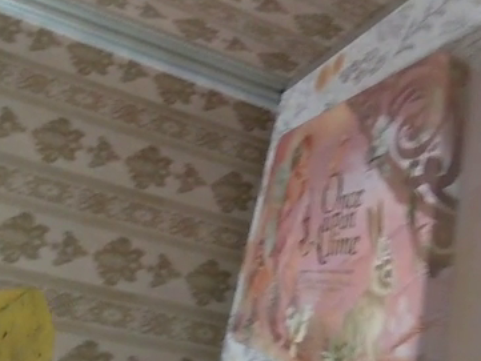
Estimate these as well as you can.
From fingertips to the tin @ (377, 244), what's the distance in inches?

about 7.4 inches

